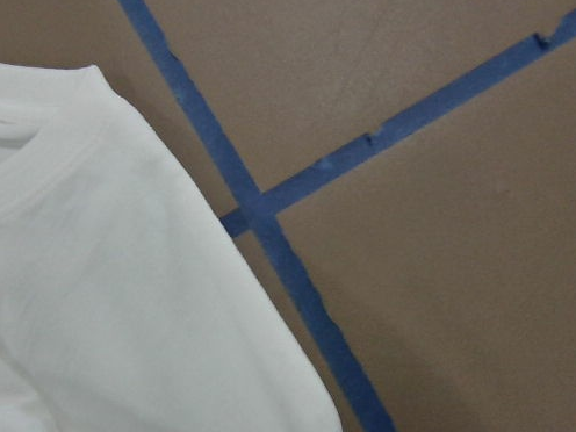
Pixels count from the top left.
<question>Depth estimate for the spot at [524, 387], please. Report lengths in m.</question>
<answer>0.171 meters</answer>
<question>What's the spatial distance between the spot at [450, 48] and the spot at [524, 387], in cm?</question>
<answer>12.8 centimeters</answer>
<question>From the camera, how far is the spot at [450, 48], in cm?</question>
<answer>21.3 centimeters</answer>
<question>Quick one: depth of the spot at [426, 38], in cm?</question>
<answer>21.6 centimeters</answer>
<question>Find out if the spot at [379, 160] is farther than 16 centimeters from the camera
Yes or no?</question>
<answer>Yes</answer>
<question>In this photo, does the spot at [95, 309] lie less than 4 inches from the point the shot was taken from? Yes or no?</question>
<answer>No</answer>
